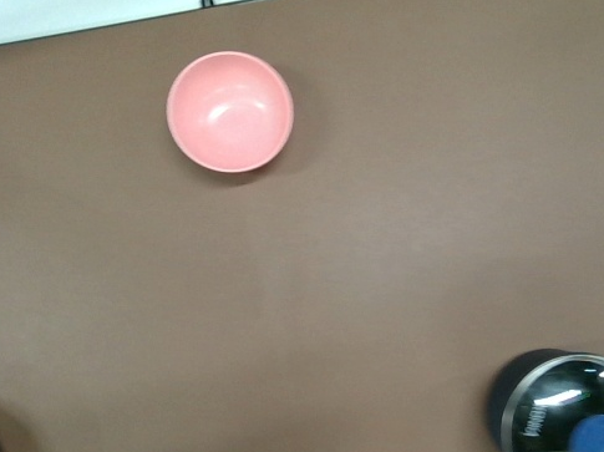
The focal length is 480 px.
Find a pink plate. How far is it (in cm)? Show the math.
Position in the image: (231, 103)
Edge pixels: (167, 112), (293, 112)
Span in pixels = 293 − 167 = 126 px
Actual span ≈ 13.8 cm
Depth = focal length × actual span ÷ span in pixels = 480 × 13.8 ÷ 126 = 52.6 cm
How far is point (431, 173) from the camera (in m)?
0.597
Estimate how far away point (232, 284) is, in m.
0.586
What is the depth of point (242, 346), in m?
0.588
